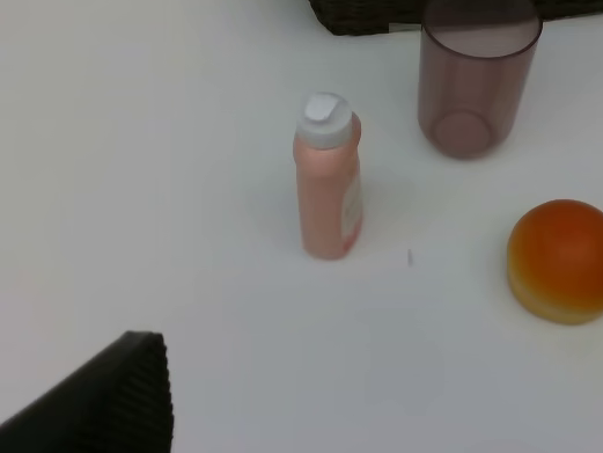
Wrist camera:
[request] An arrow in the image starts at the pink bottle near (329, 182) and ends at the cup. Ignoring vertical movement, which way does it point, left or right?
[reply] right
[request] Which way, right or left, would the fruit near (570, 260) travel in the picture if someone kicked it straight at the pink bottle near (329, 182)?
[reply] left
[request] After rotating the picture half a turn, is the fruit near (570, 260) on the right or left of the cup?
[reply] left
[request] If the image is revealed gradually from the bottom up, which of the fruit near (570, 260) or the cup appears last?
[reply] the cup
